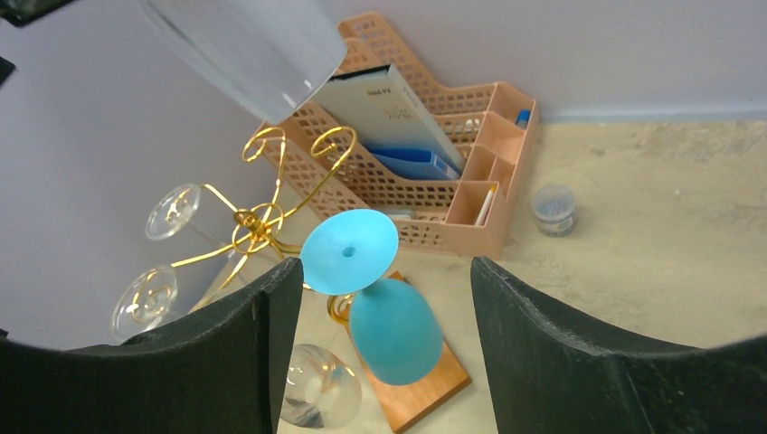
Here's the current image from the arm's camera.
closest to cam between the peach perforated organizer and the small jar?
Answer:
Looks like the small jar.
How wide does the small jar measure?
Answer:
Around 0.057 m across.
